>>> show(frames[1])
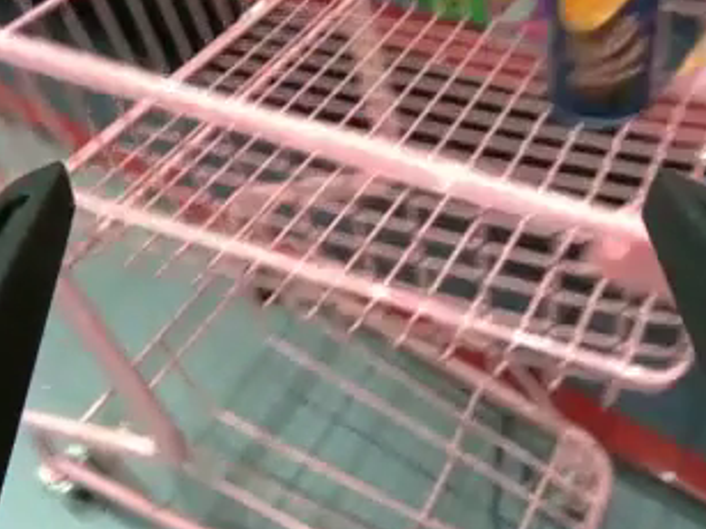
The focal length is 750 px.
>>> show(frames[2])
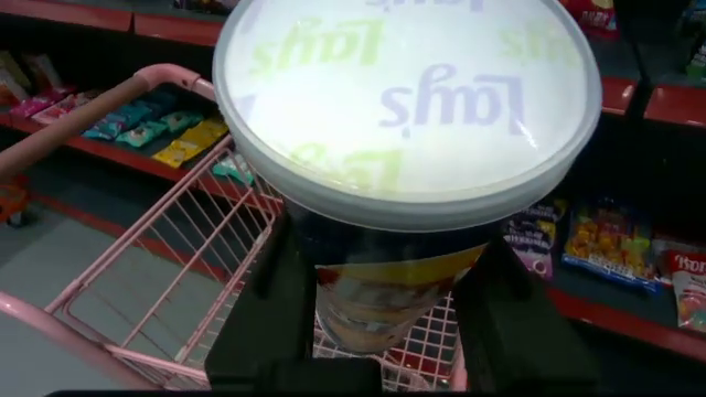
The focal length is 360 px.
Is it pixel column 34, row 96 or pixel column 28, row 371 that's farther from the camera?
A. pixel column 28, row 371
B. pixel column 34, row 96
B. pixel column 34, row 96
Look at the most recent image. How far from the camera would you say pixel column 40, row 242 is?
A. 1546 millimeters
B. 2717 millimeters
A. 1546 millimeters
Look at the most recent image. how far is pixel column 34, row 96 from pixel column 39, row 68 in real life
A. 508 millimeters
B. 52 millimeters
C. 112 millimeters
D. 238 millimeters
C. 112 millimeters
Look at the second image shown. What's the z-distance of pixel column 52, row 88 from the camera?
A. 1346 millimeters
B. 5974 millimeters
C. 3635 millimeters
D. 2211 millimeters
A. 1346 millimeters
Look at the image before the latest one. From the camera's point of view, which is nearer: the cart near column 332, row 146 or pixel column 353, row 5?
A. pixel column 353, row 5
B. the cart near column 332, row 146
B. the cart near column 332, row 146
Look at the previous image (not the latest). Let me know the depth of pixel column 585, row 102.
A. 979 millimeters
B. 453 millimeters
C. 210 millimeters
B. 453 millimeters
